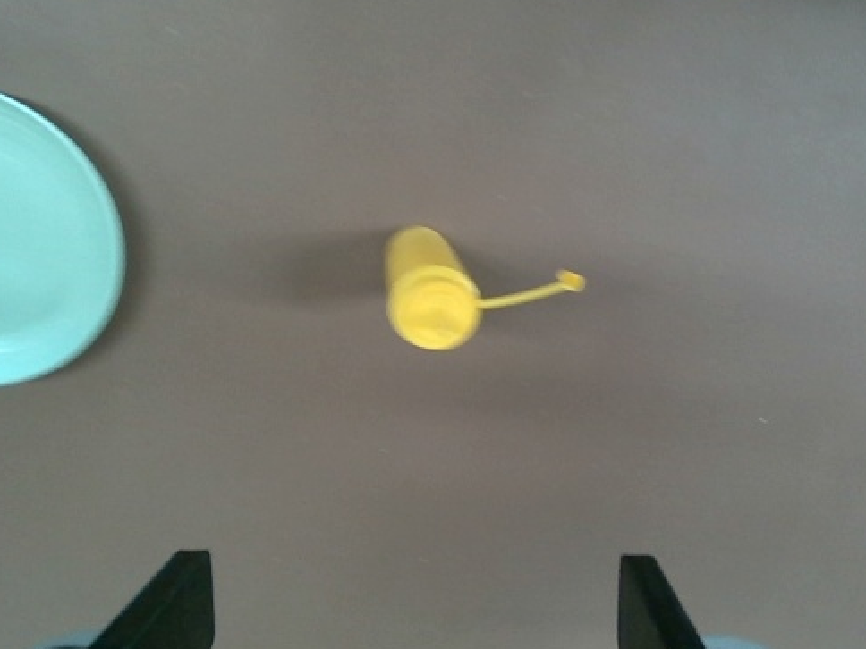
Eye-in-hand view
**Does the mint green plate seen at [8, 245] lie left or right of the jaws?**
left

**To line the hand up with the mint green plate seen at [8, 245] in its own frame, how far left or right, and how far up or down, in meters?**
left 0.29 m, up 0.07 m

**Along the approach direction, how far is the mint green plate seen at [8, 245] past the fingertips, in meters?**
0.31 m

